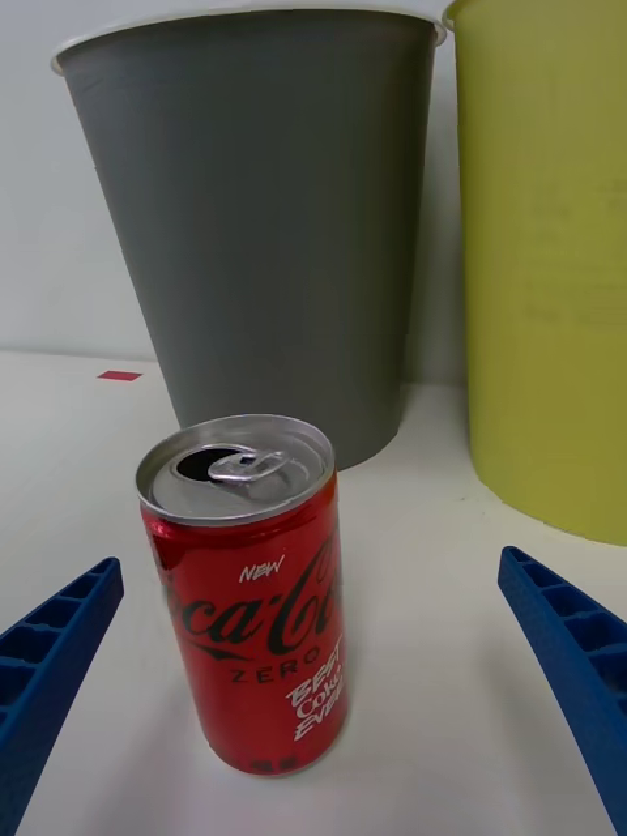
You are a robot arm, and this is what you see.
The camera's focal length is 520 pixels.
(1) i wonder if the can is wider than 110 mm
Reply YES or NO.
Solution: NO
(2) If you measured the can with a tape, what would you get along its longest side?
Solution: 110 mm
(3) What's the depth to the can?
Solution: 122 mm
